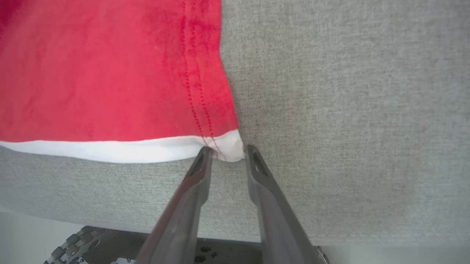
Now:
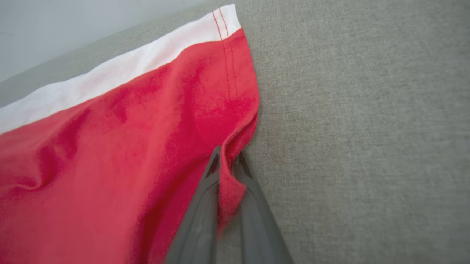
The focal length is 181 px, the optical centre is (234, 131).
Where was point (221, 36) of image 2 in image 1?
out of view
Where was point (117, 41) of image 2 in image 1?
out of view
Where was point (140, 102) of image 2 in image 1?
out of view
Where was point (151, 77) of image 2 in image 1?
out of view
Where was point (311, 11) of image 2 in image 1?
out of view
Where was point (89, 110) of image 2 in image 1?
out of view
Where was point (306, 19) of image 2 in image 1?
out of view
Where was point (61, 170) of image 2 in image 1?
out of view
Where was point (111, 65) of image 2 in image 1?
out of view
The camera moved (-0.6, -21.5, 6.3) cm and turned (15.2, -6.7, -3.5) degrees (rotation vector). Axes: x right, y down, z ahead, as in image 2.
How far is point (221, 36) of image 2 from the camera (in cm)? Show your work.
In image 1: out of view, so can't triangulate
Depth ≈ 12.7 cm
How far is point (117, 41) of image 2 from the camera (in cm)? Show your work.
In image 1: out of view, so can't triangulate
Depth ≈ 19.9 cm
